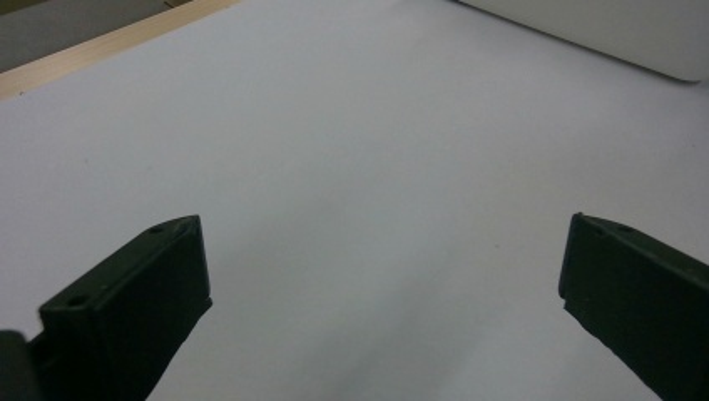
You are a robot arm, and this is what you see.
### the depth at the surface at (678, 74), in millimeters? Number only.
267

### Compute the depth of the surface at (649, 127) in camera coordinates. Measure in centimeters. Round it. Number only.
25

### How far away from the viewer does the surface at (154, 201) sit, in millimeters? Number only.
223

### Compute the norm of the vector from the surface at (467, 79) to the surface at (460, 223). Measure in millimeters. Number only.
143

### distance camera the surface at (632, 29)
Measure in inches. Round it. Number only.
11

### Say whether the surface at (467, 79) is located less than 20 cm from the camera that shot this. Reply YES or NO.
NO

